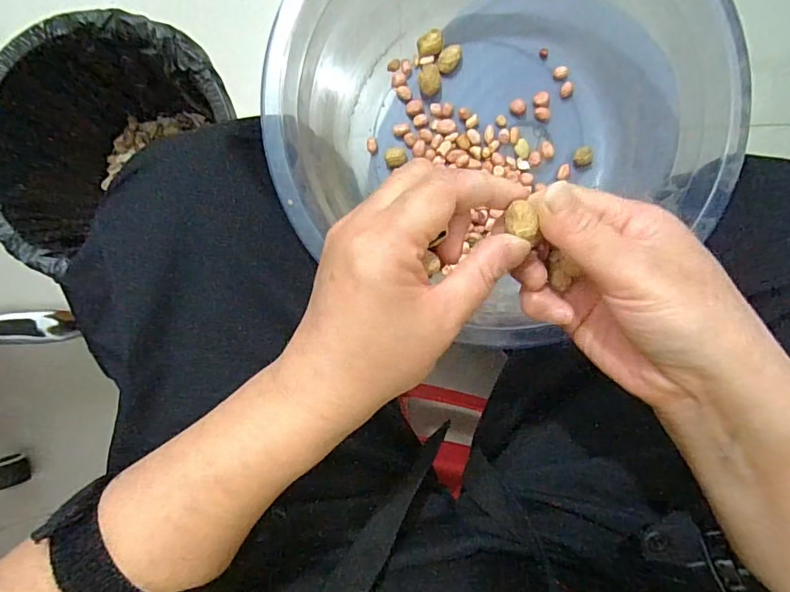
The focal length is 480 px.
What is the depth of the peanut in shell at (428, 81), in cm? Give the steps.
Edges: (429, 63), (429, 99)
Real size ≈ 3.1 cm
Apparent size = 99 − 63 = 36 px
Depth = focal length × real size ÷ apparent size = 480 × 3.1 ÷ 36 = 41.3 cm
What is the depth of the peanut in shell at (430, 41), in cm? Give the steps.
Edges: (430, 29), (430, 56)
Real size ≈ 2.2 cm
Apparent size = 56 − 29 = 27 px
Depth = focal length × real size ÷ apparent size = 480 × 2.2 ÷ 27 = 39.1 cm
